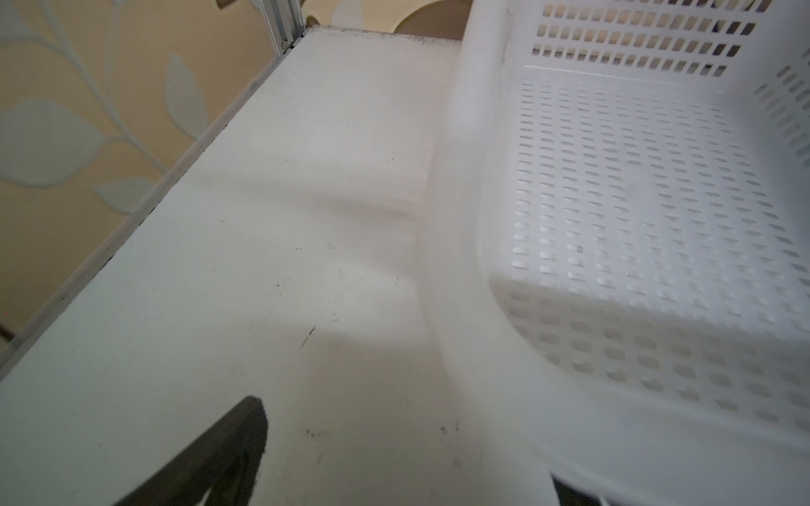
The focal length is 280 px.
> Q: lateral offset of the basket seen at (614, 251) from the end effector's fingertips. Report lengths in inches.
5.1 inches right
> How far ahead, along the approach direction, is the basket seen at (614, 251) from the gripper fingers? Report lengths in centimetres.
9.3 centimetres
